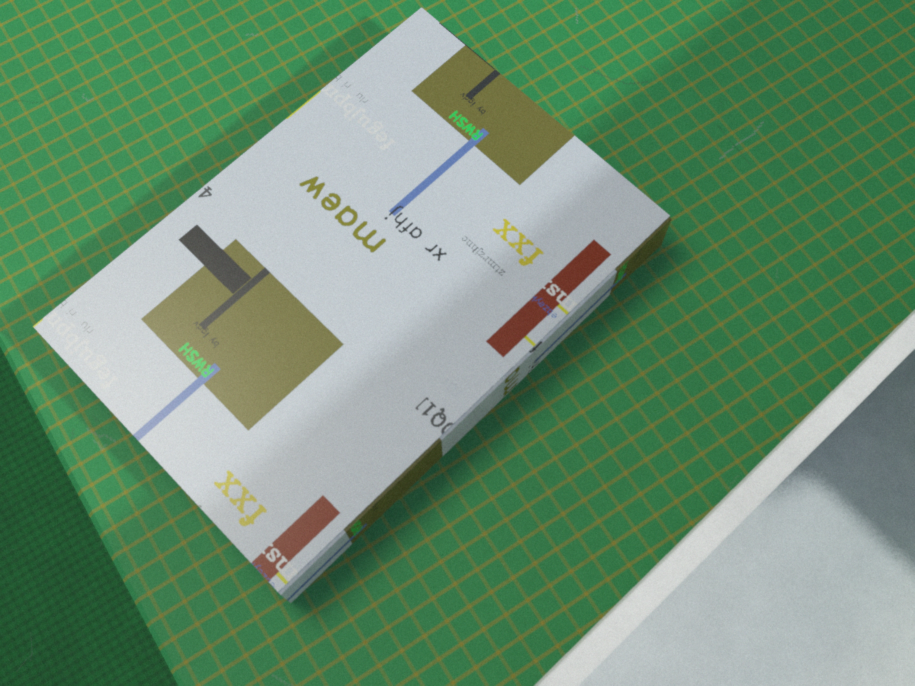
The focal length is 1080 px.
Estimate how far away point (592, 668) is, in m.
0.223
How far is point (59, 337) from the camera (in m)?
0.355
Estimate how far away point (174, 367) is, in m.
0.351
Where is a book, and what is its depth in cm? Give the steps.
Position in the image: (354, 296)
Edges: (161, 465), (545, 111)
Span in the image = sqrt((545 - 161)**2 + (465 - 111)**2) = 522 px
Actual span ~ 17.8 cm
Depth = focal length * actual span / span in the image = 1080 * 17.8 / 522 = 36.8 cm
